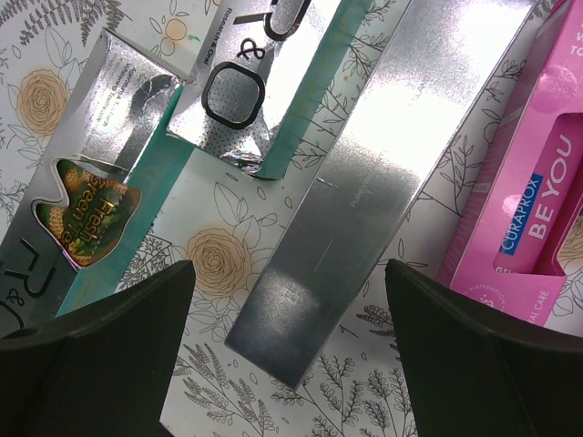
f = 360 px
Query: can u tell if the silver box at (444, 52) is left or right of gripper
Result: right
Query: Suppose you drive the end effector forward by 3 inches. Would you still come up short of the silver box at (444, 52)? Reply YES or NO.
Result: NO
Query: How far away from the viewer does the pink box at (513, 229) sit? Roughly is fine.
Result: 5 inches
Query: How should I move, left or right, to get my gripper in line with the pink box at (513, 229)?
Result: right
